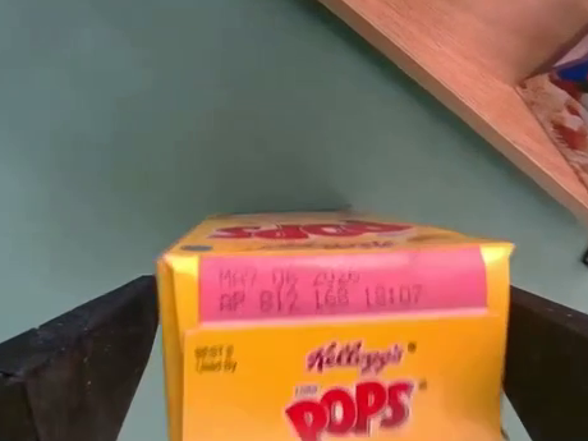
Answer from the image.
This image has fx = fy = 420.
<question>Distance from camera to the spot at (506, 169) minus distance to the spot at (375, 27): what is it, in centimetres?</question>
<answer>6.1</answer>
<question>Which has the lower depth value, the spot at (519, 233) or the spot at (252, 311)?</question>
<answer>spot at (252, 311)</answer>
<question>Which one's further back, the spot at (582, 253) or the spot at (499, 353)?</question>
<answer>spot at (582, 253)</answer>
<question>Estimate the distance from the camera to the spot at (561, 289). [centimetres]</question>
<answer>22.8</answer>
